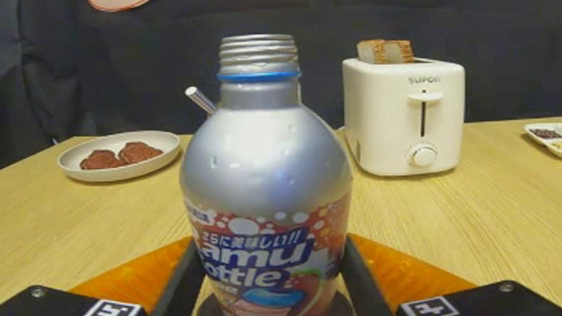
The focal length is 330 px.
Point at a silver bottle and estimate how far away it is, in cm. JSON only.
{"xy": [265, 179], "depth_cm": 10.0}
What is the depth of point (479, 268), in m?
0.190
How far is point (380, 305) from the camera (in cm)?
8.4
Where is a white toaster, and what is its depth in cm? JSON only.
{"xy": [402, 97], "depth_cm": 35.4}
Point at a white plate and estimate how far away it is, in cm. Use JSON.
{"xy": [158, 139], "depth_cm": 58.7}
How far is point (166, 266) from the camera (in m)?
0.116
